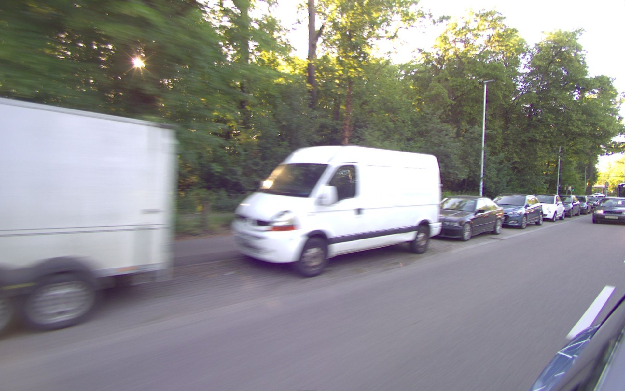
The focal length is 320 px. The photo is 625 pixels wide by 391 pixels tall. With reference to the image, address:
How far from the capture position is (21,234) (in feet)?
11.3

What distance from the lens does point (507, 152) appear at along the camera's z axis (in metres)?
29.5

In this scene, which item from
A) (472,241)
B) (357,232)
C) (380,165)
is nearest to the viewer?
(357,232)

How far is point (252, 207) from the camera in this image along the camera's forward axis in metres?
6.15

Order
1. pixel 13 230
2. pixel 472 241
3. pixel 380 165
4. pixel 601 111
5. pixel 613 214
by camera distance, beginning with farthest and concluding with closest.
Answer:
1. pixel 601 111
2. pixel 613 214
3. pixel 472 241
4. pixel 380 165
5. pixel 13 230

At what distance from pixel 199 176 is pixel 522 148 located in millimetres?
32686

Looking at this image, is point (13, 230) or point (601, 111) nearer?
point (13, 230)

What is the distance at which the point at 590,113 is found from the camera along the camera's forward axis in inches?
1110

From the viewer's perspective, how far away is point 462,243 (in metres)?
9.40

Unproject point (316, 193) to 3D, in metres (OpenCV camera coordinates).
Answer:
(0.14, 0.03, 5.82)

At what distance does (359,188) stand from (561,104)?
31.6m

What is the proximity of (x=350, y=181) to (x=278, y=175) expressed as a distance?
4.96 ft

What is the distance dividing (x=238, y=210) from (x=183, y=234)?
2.96 meters

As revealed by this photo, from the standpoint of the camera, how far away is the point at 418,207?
7.80 metres

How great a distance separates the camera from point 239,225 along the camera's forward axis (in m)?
6.23

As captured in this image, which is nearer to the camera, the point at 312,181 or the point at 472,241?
the point at 312,181

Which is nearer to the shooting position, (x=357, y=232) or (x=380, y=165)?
(x=357, y=232)

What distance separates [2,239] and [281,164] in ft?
15.7

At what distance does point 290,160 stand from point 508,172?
28.1 meters

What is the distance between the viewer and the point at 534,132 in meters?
29.7

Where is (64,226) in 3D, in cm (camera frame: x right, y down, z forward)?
(-277, 38, 367)

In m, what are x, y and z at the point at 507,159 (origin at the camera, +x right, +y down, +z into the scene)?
(18.22, -2.81, 29.50)

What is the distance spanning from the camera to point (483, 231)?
10.9 m
